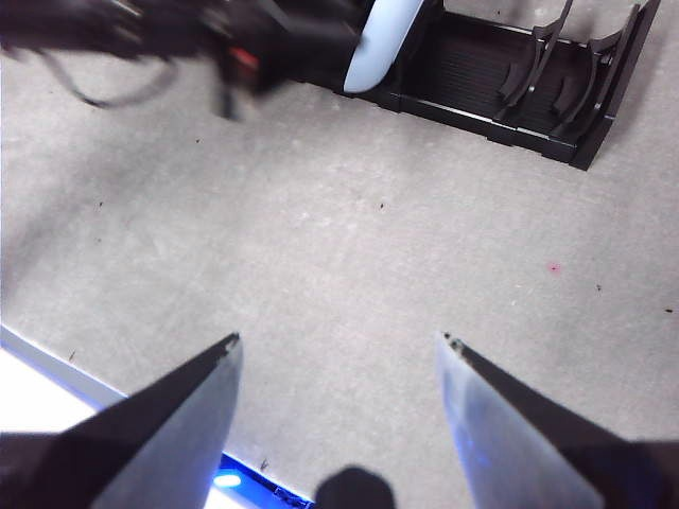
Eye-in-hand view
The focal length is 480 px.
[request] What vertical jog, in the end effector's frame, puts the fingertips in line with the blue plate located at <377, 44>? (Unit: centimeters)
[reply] up 8.9
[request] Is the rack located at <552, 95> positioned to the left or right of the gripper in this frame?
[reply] right
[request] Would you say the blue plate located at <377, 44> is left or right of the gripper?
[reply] right
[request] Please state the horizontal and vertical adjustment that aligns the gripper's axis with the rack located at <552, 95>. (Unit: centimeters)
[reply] right 19.0 / up 4.7
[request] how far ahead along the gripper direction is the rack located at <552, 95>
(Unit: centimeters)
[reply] 35.3
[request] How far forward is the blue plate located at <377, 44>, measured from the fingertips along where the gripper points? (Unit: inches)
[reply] 11.3
